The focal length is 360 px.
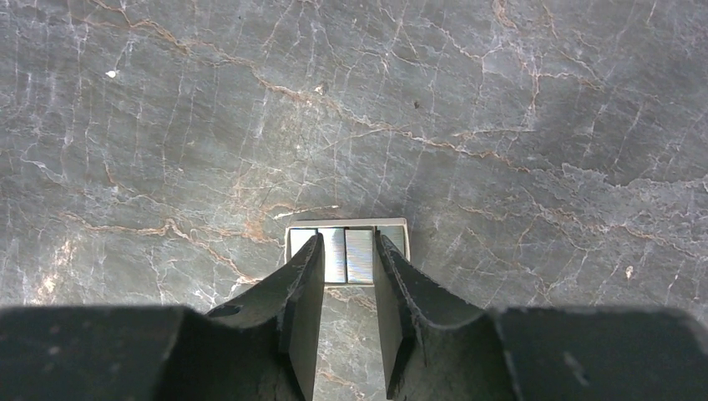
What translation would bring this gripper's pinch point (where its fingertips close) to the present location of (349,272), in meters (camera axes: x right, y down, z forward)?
(0.000, 0.017, 0.024)

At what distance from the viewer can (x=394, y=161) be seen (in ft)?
0.560

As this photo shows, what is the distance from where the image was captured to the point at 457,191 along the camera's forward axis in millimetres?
170

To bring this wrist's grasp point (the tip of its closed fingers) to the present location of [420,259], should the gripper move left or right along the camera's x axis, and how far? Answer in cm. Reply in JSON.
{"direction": "right", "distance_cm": 3.5}

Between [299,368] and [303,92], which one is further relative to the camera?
[303,92]

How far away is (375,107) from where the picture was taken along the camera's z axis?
0.551 feet

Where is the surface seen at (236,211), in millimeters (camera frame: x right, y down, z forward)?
(-59, 5, 183)

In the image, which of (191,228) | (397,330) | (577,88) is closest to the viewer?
(397,330)

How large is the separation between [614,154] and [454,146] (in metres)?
0.070

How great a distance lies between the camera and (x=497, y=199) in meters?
0.169

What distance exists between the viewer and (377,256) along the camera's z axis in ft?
0.433

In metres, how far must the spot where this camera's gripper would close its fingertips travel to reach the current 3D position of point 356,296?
0.046

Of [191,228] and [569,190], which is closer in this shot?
[569,190]

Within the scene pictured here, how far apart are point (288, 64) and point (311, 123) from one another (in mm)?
29

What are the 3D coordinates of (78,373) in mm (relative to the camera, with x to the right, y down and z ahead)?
(-23, 15, 30)

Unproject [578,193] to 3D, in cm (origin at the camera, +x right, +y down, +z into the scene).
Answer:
(10.4, -0.4, 16.4)

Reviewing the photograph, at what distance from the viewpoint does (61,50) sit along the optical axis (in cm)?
18.0

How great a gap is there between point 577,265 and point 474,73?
0.102 meters

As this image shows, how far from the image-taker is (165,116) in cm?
17.9

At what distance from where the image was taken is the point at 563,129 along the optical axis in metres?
0.161

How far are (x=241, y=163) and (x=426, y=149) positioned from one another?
90 mm

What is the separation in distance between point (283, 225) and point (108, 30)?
0.422ft

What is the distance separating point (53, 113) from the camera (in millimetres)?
185

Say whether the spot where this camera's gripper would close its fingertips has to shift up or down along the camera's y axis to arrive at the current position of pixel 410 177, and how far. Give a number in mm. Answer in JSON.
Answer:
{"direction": "up", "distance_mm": 28}

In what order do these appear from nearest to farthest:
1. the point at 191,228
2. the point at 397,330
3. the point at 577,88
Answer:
the point at 397,330
the point at 577,88
the point at 191,228

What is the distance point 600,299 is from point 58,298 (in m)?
0.286

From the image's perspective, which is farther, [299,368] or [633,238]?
[633,238]
